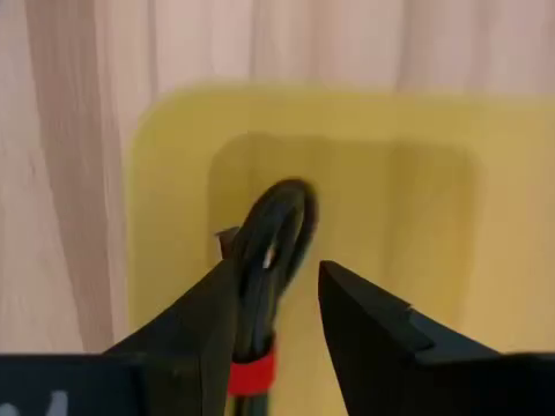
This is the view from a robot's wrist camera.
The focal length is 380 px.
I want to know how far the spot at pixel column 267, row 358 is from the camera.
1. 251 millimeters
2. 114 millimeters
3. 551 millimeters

2

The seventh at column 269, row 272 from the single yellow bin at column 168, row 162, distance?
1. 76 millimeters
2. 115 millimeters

1

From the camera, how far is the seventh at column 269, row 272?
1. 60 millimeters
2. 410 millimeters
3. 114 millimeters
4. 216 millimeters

3

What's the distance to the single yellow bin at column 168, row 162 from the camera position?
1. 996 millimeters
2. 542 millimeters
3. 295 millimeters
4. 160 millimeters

4

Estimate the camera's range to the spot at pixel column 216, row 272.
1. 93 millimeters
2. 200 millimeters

1

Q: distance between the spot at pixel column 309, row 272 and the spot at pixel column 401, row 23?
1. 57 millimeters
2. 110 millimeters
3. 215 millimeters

2

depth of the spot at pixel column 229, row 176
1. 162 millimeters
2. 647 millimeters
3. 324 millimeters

1

